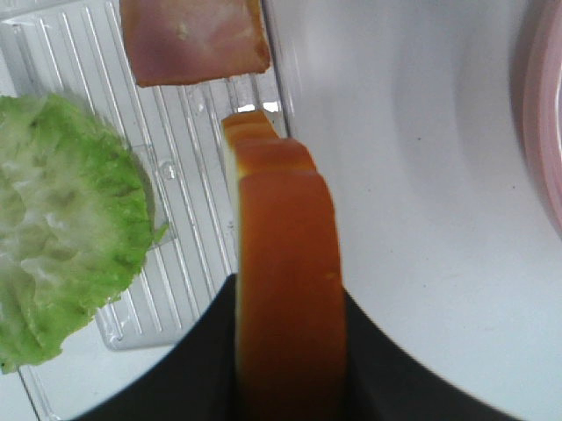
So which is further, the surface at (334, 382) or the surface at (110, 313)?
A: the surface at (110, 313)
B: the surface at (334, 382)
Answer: A
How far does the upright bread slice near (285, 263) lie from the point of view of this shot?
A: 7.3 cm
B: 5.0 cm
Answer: A
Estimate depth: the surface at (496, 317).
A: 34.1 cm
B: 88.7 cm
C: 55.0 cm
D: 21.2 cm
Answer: D
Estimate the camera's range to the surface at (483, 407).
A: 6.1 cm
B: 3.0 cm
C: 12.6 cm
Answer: A
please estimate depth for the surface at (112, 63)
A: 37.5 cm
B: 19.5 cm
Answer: B
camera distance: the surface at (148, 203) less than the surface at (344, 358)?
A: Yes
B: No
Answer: B
